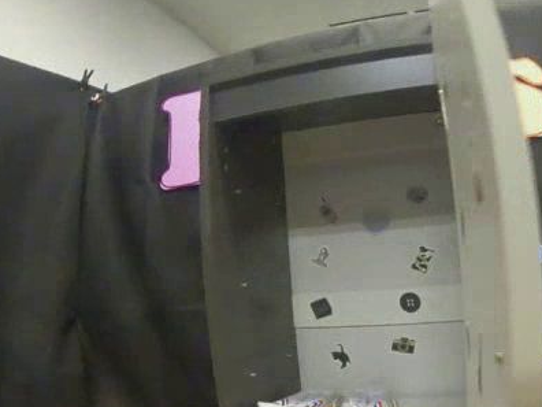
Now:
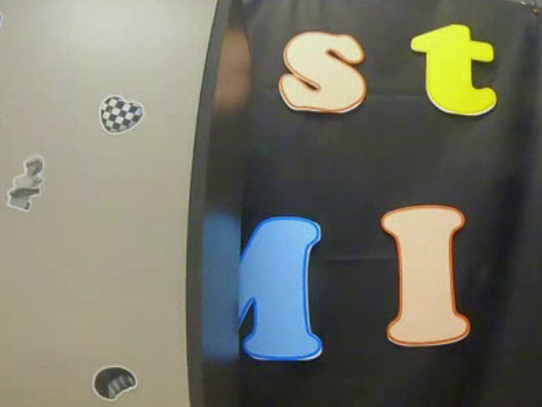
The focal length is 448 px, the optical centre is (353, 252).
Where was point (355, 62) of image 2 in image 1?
[540, 83]
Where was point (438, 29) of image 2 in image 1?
out of view
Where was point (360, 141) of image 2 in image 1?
out of view
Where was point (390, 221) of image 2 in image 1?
out of view
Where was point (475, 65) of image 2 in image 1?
out of view
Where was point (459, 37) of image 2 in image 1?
out of view
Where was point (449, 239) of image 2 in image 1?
out of view
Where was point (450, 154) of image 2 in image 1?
out of view
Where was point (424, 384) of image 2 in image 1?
out of view
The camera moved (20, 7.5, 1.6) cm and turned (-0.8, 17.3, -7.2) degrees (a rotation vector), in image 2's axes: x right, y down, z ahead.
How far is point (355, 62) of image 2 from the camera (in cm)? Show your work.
Match in image 1: (540, 83)
Lens distortion: too large to triangulate
Depth: about 103.9 cm
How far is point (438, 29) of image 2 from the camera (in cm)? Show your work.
Match in image 1: out of view, so can't triangulate
Depth: about 107.0 cm
